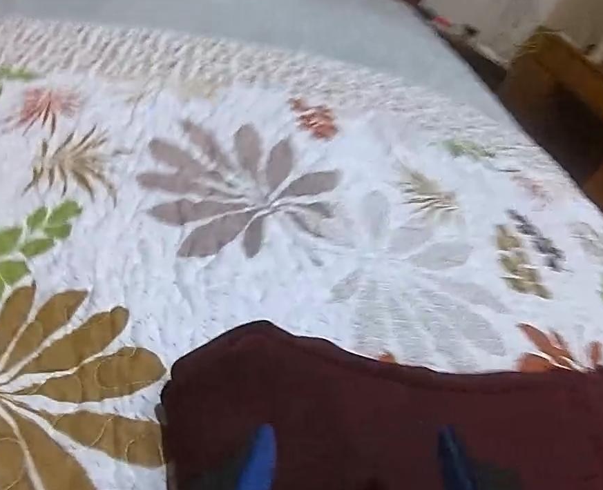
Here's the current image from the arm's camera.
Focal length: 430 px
The estimated depth of the spot at (588, 260) from the camera is 48.4 cm.
The image puts the spot at (2, 271) at a depth of 21.3 cm.
In this image, the depth of the spot at (192, 413) is roughly 16.3 cm.
The segment joining the spot at (2, 271) and the spot at (25, 295) has a length of 3.0 cm.
From the viewpoint of this photo, the spot at (155, 237) is 27.3 cm away.
Of the spot at (25, 295) and the spot at (454, 67), nearest the camera position is the spot at (25, 295).
From where the picture was taken, the spot at (414, 154) is about 48.1 cm away.
The distance separating the spot at (414, 154) and the spot at (192, 413) is roughly 40.4 cm.
